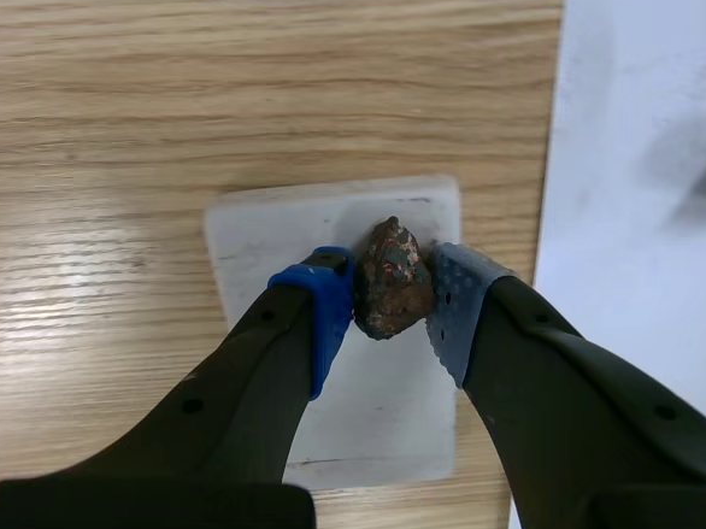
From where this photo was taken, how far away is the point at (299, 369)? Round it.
Maybe 10 centimetres.
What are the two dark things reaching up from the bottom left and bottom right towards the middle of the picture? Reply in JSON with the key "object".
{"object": "gripper fingers"}
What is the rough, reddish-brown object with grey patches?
a small rock
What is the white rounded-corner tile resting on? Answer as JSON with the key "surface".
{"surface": "wood-grain tabletop"}
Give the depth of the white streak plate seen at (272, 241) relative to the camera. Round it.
It's 11 centimetres away.
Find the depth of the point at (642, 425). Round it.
7 centimetres.
